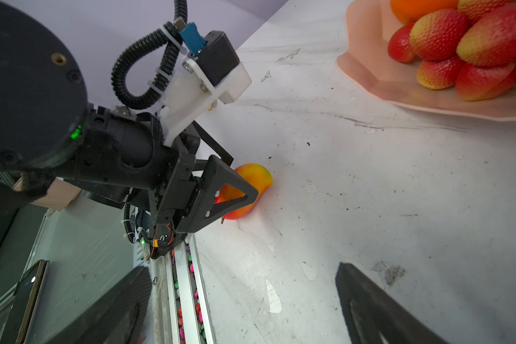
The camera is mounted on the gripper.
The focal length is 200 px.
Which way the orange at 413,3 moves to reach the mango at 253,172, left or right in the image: left.
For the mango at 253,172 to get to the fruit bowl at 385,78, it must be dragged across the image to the right.
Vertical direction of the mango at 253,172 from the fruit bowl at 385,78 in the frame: down
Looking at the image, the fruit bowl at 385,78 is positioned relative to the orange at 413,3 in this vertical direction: down.
